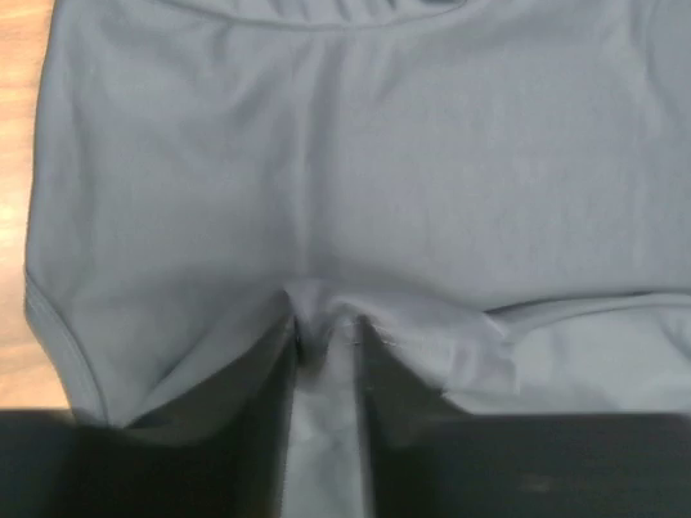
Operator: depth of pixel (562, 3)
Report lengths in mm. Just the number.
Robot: 266
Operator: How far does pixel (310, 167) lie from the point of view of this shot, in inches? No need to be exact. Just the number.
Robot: 9
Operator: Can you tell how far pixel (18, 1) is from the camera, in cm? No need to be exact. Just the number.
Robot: 19
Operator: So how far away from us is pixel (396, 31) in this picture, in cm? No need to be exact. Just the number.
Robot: 24
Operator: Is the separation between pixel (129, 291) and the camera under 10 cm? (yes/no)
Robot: No.
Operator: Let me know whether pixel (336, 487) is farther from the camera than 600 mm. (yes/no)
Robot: No.
